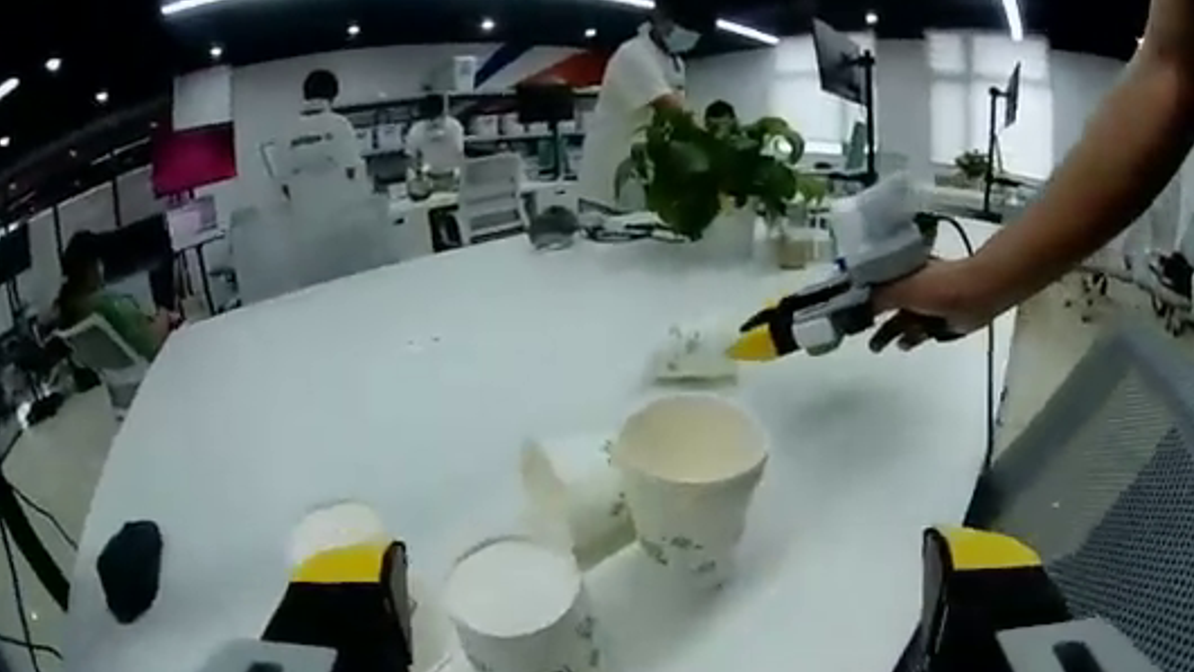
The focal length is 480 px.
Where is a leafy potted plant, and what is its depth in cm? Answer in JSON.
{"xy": [706, 174], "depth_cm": 81.1}
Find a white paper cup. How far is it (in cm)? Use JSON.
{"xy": [690, 454], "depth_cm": 21.2}
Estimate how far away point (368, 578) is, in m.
0.074
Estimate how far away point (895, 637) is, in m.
0.188
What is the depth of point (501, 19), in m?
4.653
